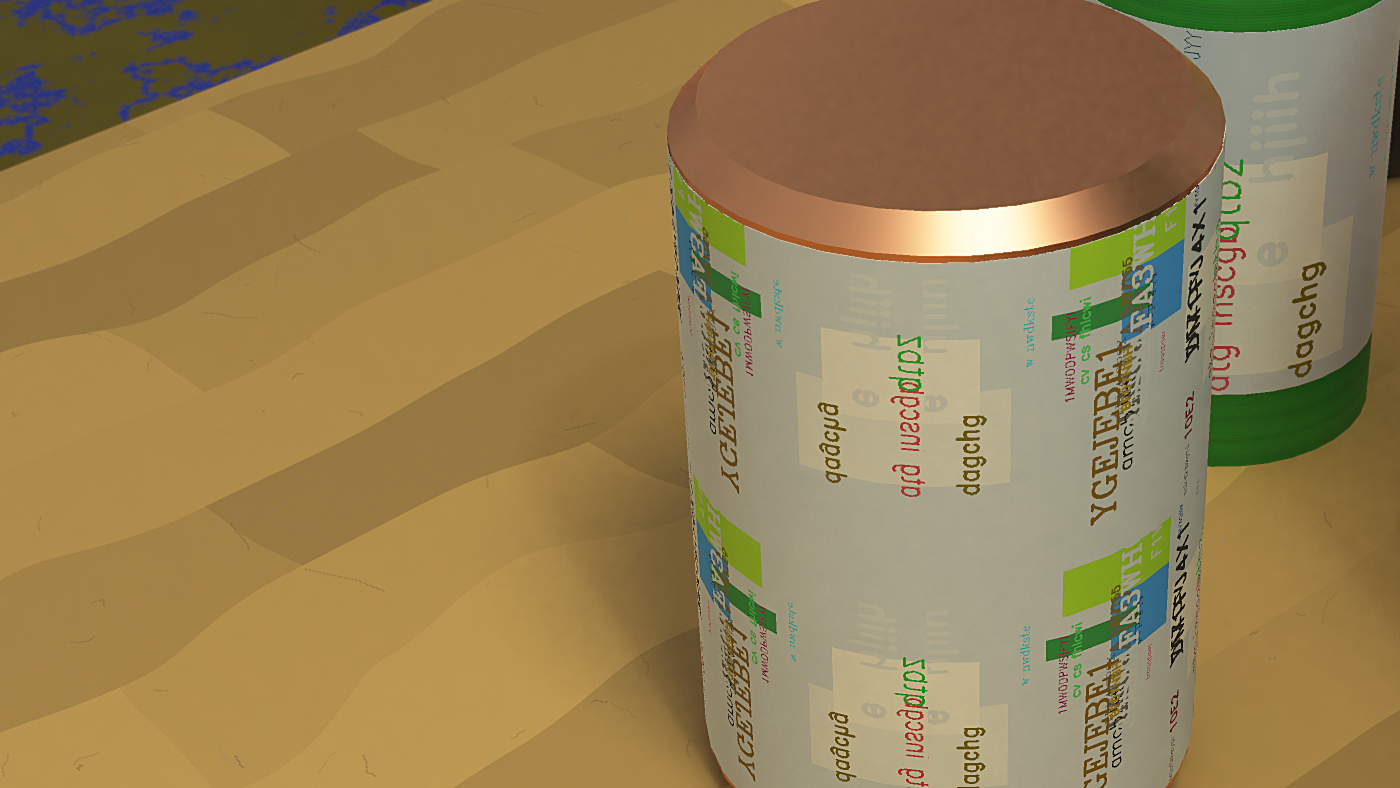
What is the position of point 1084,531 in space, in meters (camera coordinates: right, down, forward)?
(0.051, 0.018, 0.369)

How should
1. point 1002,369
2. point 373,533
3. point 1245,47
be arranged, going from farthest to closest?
point 373,533, point 1245,47, point 1002,369

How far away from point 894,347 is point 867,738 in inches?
2.55

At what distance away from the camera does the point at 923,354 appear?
35.0cm

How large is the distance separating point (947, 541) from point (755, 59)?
0.233 ft

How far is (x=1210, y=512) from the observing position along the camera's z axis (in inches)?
18.67

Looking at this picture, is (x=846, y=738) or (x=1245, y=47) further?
(x=1245, y=47)

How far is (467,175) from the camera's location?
58.9 centimetres

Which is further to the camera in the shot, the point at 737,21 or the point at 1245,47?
the point at 737,21

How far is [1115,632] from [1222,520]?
0.096m

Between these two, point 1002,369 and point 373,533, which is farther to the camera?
point 373,533

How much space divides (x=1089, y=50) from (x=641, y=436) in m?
0.150

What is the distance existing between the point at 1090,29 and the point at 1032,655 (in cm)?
8.6

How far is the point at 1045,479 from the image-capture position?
362 mm

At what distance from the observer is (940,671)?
1.238 feet

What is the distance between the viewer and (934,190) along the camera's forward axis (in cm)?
34.8

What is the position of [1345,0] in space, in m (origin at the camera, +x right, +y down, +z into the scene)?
(0.102, -0.062, 0.441)

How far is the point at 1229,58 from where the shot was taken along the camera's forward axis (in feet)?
1.452

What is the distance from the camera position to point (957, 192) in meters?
0.347

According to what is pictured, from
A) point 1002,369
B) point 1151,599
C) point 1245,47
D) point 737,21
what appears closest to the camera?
point 1002,369

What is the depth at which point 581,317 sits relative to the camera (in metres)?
0.538

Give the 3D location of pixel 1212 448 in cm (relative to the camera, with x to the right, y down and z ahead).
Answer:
(8.9, 0.9, 48.3)

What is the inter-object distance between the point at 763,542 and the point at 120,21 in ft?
6.522
